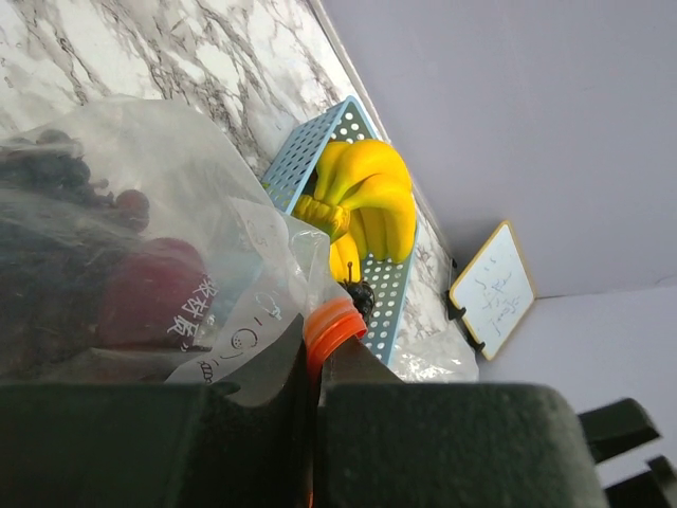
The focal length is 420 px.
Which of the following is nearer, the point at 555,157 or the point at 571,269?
the point at 555,157

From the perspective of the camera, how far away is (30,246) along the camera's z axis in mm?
232

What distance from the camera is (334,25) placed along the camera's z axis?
2.118ft

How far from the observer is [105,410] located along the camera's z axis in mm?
32

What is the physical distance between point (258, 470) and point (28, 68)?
32.4 centimetres

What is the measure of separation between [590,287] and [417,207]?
490 mm

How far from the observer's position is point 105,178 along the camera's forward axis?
0.271 meters

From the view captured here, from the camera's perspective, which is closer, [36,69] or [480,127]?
[36,69]

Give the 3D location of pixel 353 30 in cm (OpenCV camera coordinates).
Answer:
(1.8, -36.0, 64.6)

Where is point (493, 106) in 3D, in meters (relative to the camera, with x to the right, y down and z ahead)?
(0.252, -0.255, 0.687)

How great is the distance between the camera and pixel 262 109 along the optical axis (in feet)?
1.515

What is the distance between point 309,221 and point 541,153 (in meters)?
0.527

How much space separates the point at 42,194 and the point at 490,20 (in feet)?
1.979

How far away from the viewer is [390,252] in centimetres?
51.6

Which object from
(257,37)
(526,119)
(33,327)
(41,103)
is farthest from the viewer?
(526,119)

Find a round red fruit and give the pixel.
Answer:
[149, 295]

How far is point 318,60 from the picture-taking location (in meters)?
0.585

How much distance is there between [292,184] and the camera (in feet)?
1.246
